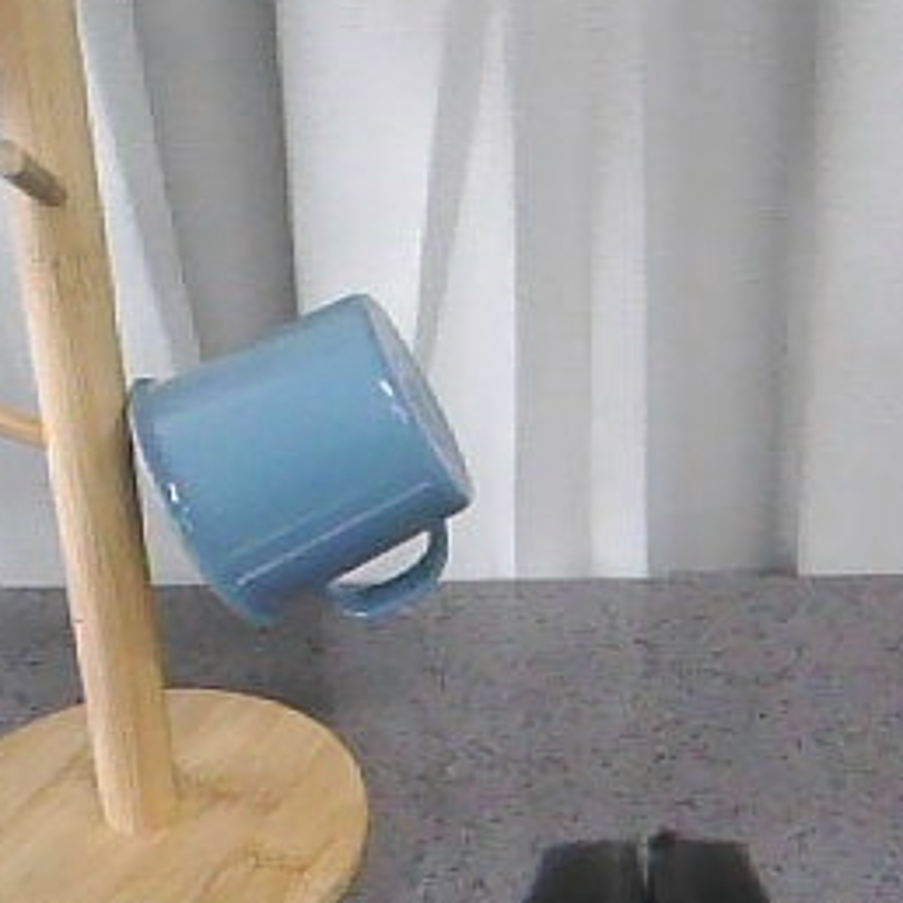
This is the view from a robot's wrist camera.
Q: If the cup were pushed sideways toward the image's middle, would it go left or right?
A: right
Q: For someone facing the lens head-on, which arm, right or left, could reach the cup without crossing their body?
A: right
